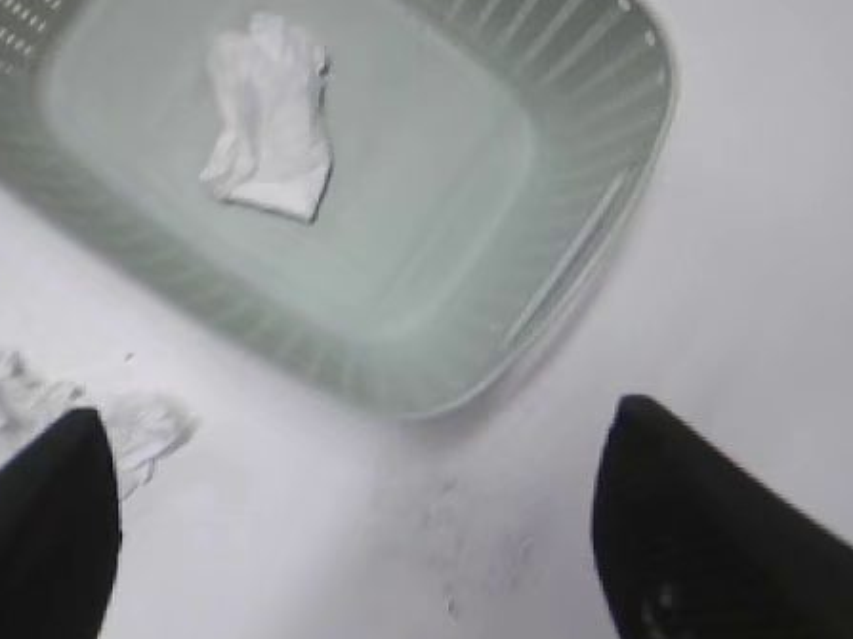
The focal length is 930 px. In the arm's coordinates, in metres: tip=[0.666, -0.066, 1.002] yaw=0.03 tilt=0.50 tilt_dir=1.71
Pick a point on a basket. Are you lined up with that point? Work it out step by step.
Basket: pixel (46, 25)
Where the gripper would land: (382, 415)
Error right in the image ≈ -0.115 m
Error up in the image ≈ 0.131 m
Image right, in the arm's axes = (cos(yaw), sin(yaw)) = (cos(0.03), sin(0.03)) = (1.000, 0.030)
Image up, in the arm's axes = (-sin(yaw), cos(yaw)) = (-0.030, 1.000)
Move = error right * image right + error up * image up = -0.115 * (1.000, 0.030) + 0.131 * (-0.030, 1.000) = (-0.119, 0.128) m
Target = tip + move = (0.666, -0.066) + (-0.119, 0.128) = (0.547, 0.062) m
Length of the move = sqrt((-0.119)^2 + 0.128^2) = 0.175 m
Lined up (within 0.02 m)? 0.175 >= 0.02, so no
